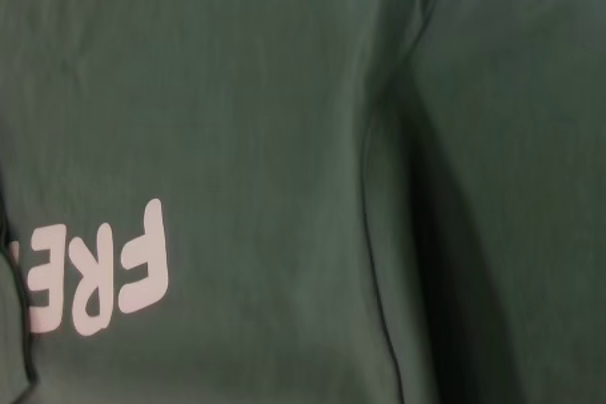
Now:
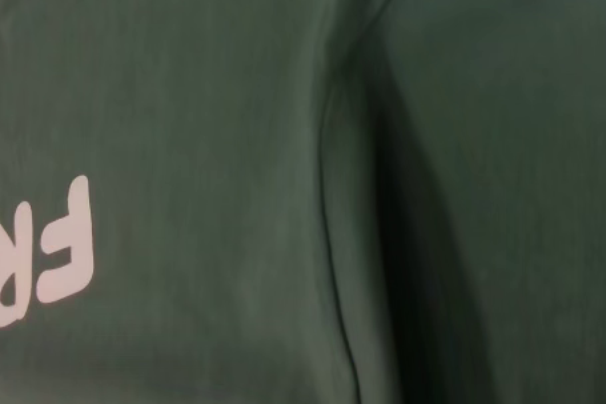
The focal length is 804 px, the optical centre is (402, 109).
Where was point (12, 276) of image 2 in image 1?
[96, 290]
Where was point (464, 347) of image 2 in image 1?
[492, 345]
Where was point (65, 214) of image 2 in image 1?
[142, 233]
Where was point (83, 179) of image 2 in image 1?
[156, 201]
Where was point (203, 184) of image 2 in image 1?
[261, 205]
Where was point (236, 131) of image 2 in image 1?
[289, 157]
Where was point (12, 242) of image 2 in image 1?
[95, 259]
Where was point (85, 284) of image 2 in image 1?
[162, 295]
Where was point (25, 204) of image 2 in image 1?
[106, 225]
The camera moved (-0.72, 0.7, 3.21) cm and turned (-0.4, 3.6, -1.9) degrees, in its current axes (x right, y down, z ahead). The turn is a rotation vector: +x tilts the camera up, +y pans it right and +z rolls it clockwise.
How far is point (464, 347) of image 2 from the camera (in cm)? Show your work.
In image 1: (492, 345)
Lens distortion: small
Without the rotation = (492, 345) rotated by (0.4, -3.6, 1.9) degrees = (433, 340)
Parallax in x = 433 - 464 = -31 px
Pixels from centre = 433 - 402 = 31 px
Depth = (focal length * move right - pixels from centre * move ahead) / parallax = (804 * (-0.72) - 31 * 3.21) / (-31) = (-578.88 - 99.51) / (-31) = -678.39 / (-31) = 21.9 cm
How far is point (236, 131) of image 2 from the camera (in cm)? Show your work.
In image 1: (289, 157)
Lens distortion: small
Without the rotation = (289, 157) rotated by (0.4, -3.6, 1.9) degrees = (236, 147)
Parallax in y = 147 - 131 = 16 px
Pixels from centre = 147 - 109 = 38 px
Depth = (focal length * move down - pixels from centre * move ahead) / parallax = (804 * 0.7 - 38 * 3.21) / 16 = (562.8 - 121.98) / 16 = 440.82 / 16 = 27.6 cm
